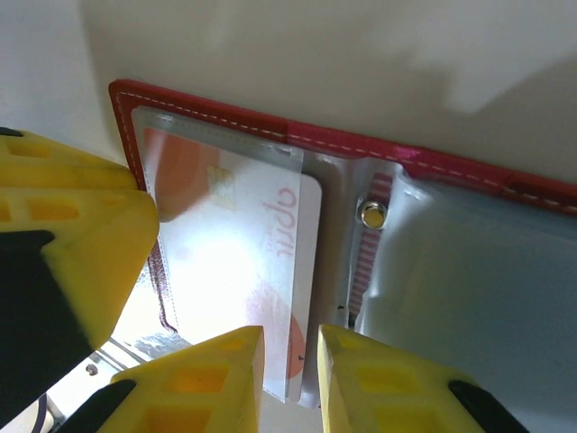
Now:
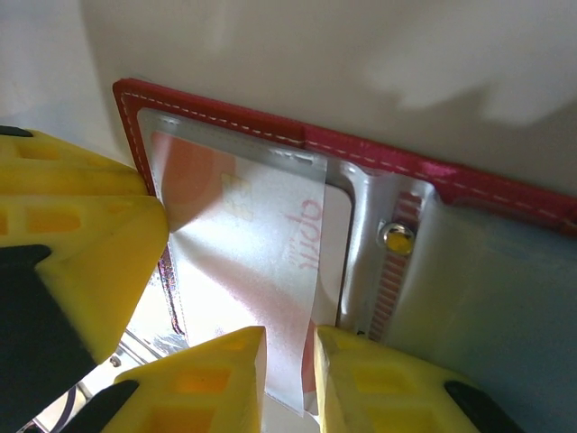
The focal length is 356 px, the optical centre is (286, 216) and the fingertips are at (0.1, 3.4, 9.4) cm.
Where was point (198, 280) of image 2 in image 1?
[187, 271]
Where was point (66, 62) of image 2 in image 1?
[59, 64]
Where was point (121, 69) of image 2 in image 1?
[117, 70]
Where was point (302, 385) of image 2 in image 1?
[286, 371]
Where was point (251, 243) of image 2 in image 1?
[234, 232]
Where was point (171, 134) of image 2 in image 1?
[163, 130]
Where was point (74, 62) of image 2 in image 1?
[68, 64]
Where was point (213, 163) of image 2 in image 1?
[199, 156]
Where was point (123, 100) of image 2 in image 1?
[119, 99]
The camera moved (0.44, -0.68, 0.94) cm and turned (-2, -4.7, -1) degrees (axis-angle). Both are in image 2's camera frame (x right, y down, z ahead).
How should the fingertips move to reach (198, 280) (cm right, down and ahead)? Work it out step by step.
Match in image 1: (187, 271)
Lens distortion: small
With the camera's turn undone = (187, 271) rotated by (2, 4.7, 1) degrees = (217, 256)
Disparity in y = 256 - 280 = -24 px
Pixels from centre = 256 - 216 = 40 px
Depth = (focal length * move down - pixels from centre * move ahead) / disparity = (356 * (-0.68) - 40 * 0.94) / (-24) = (-242.08 - 37.6) / (-24) = -279.68 / (-24) = 11.7 cm
Right of the camera = (x - centre x) * depth / focal length = (198 - 286) * 11.7 / 356 = -2.9 cm
Down from the camera = (y - centre y) * depth / focal length = (280 - 216) * 11.7 / 356 = 2.1 cm
From the fingertips = (right, down, depth) - fingertips = (-2.9, 2.1, 11.7) - (0.1, 3.4, 9.4) = (-3.0, -1.3, 2.3) cm
Would the fingertips close on that exact spot? no
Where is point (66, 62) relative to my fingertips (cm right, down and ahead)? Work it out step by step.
Match in image 1: (59, 64)
Lens distortion: small
With the camera's turn undone = (59, 64) rotated by (2, 4.7, 1) degrees = (98, 53)
Disparity in x = 98 - 66 = 32 px
Pixels from centre = 98 - 286 = -188 px
Depth = (focal length * move right - pixels from centre * move ahead) / disparity = (356 * 0.44 - (-188) * 0.94) / 32 = (156.64 - (-176.72)) / 32 = 333.36 / 32 = 10.4 cm
Right of the camera = (x - centre x) * depth / focal length = (66 - 286) * 10.4 / 356 = -6.4 cm
Down from the camera = (y - centre y) * depth / focal length = (62 - 216) * 10.4 / 356 = -4.5 cm
From the fingertips = (right, down, depth) - fingertips = (-6.4, -4.5, 10.4) - (0.1, 3.4, 9.4) = (-6.5, -7.9, 1.0) cm
Would the fingertips close on that exact spot? no
